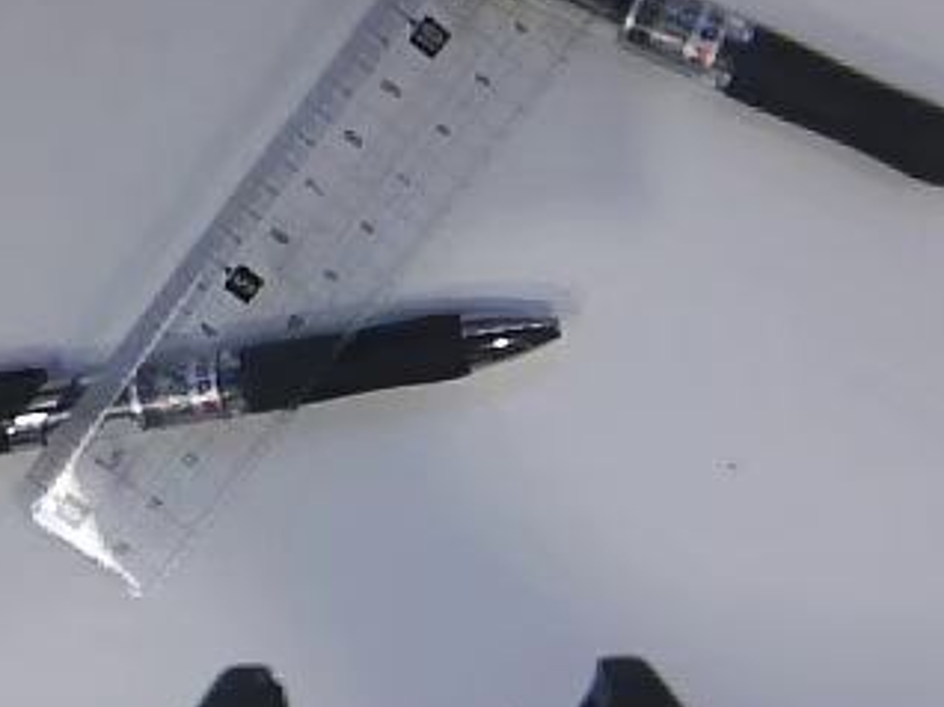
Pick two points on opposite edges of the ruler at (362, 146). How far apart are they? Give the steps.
Physical size ≈ 2.9 cm
Edges: (302, 102), (447, 210)
Apparent size = √((447 - 302)² + (210 - 102)²) = 181 px
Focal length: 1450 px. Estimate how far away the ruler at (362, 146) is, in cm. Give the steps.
Depth = focal length × physical size / apparent size = 1450 × 2.9 / 181 = 23.2 cm
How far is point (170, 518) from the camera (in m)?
0.252
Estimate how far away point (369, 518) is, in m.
0.257
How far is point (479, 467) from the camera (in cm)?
25.3
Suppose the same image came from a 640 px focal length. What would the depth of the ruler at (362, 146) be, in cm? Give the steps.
Depth = focal length × physical size / apparent size = 640 × 2.9 / 181 = 10.3 cm
